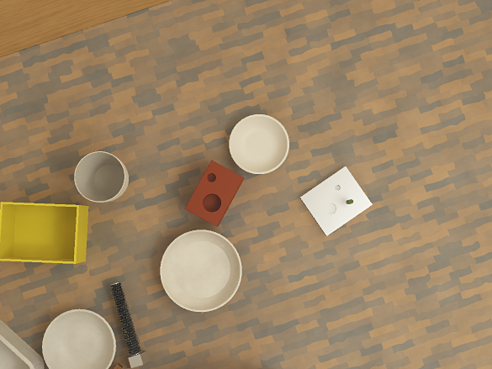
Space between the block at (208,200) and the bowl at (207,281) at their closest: 0.9cm
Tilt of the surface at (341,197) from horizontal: 0 degrees
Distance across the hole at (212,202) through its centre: 2.6cm
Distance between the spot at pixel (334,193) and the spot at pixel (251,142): 14.7cm
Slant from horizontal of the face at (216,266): 0 degrees
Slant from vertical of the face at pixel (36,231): 90 degrees
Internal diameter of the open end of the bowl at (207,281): 11.5cm
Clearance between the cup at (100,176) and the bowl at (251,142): 15.4cm
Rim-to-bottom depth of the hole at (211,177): 1.0cm
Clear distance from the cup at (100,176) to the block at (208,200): 9.0cm
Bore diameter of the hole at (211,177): 1.3cm
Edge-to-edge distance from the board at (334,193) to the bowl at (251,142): 5.7cm
